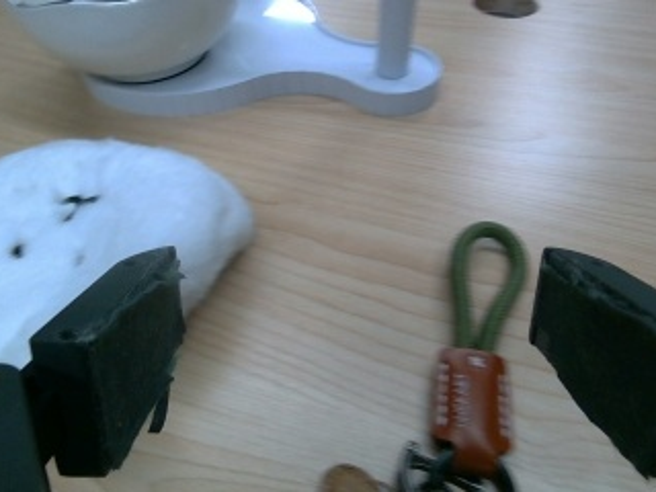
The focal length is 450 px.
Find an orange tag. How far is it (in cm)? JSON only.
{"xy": [470, 425], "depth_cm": 13.9}
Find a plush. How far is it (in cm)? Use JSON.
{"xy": [1, 249], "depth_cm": 16.6}
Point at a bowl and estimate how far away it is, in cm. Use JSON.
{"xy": [128, 39], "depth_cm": 22.4}
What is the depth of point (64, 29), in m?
0.215
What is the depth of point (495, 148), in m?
0.240
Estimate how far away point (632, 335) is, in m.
0.067
